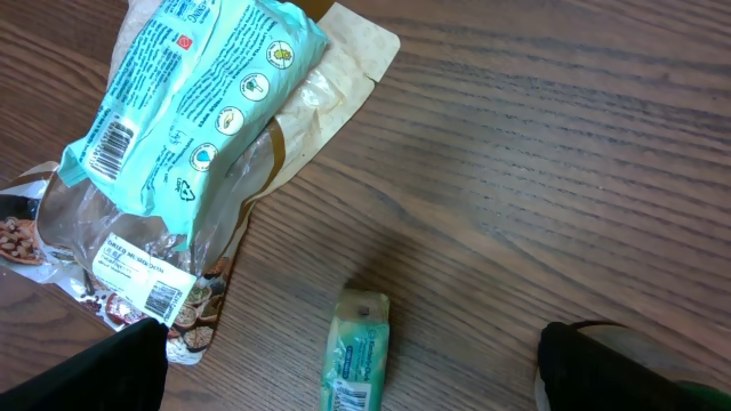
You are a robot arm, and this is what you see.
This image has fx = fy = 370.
(1) Give me the depth of the green packet at (356, 354).
Solution: 0.156 m
(2) what is distance of the barcode at (107, 155) to the camera
Solution: 0.164 m
